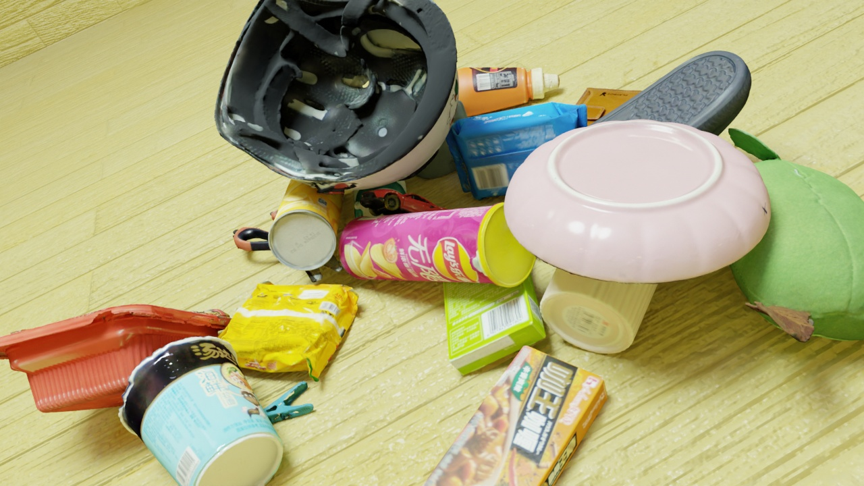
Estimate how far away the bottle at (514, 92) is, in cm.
84.8
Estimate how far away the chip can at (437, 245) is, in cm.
59.2
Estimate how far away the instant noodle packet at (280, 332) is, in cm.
63.0
